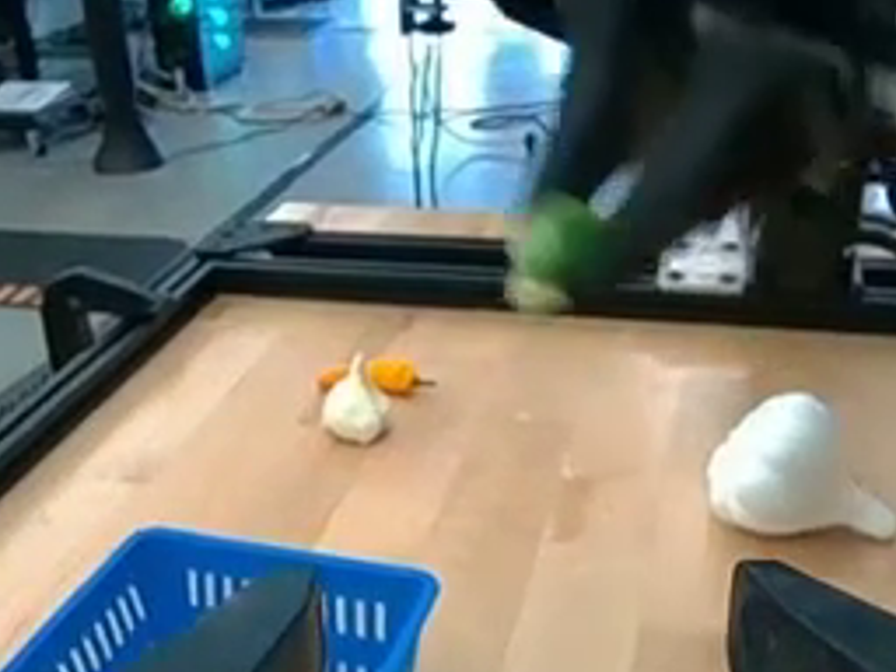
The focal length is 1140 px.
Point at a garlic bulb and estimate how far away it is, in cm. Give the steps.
Pixel: (782, 491)
Edges: (801, 532), (808, 396)
Apparent span = √((808 - 801)² + (532 - 396)²) = 136 px
Real span ≈ 5.5 cm
Distance from the camera = focal length · real span / apparent span = 1140 · 5.5 / 136 = 46.1 cm
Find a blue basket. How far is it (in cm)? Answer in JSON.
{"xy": [176, 575], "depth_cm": 39.6}
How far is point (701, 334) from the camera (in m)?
0.646
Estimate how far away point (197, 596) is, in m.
0.398
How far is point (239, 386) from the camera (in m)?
0.617
